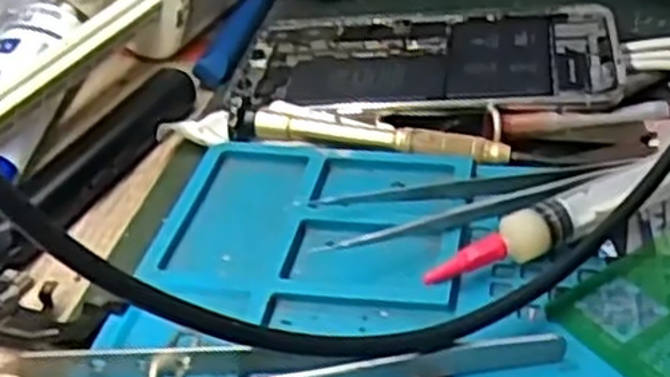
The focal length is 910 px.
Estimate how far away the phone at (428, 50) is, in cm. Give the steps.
Edge pixels: (241, 62), (624, 62)
Actual size across the view: about 14.4 cm
Apparent size = 624 - 241 = 383 px
Distance = focal length * actual size / apparent size = 910 * 14.4 / 383 = 34.2 cm
